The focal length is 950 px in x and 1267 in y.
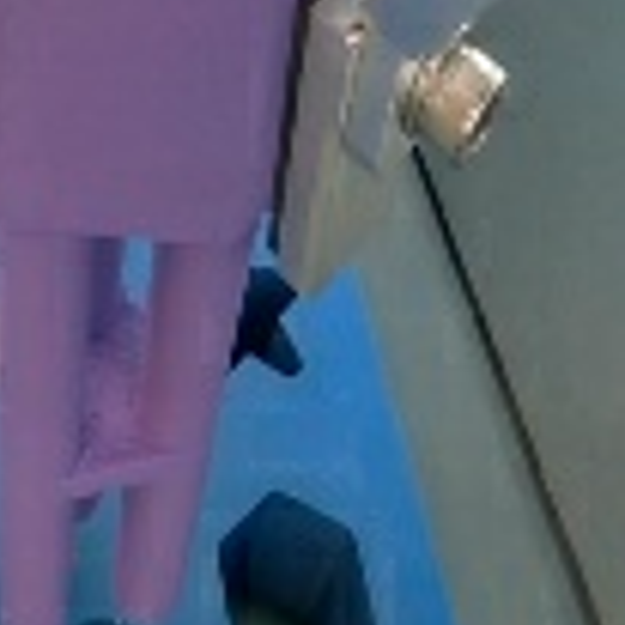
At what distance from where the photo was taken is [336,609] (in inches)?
10.95

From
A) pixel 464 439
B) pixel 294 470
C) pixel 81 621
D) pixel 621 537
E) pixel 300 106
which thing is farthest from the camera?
pixel 464 439

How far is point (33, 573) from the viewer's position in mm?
168

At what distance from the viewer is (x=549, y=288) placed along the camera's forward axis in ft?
1.212

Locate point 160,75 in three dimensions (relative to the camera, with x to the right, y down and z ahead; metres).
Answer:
(-0.018, -0.021, 0.110)

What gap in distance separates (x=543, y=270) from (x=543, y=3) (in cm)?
8.6

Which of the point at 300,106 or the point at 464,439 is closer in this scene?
the point at 300,106

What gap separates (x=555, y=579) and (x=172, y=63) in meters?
0.266

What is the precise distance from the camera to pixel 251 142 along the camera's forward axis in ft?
0.387

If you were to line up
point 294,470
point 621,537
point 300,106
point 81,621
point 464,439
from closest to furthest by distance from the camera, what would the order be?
point 300,106 < point 81,621 < point 294,470 < point 621,537 < point 464,439

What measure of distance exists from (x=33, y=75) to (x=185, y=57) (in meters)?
0.018

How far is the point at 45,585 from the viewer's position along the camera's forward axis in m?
0.171

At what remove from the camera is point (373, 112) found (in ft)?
0.373

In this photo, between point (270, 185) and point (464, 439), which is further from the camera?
point (464, 439)

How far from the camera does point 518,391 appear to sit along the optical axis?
14.41 inches

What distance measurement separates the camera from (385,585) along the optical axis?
0.262 metres

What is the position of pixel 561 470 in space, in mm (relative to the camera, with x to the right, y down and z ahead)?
(84, 41, 351)

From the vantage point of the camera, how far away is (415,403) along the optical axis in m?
0.358

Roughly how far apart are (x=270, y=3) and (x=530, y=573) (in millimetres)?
261

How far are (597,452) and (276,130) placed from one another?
25.3 centimetres

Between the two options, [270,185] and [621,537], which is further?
[621,537]

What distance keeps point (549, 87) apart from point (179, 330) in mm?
273

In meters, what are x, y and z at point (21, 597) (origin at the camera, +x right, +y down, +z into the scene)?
(-0.054, 0.040, 0.173)
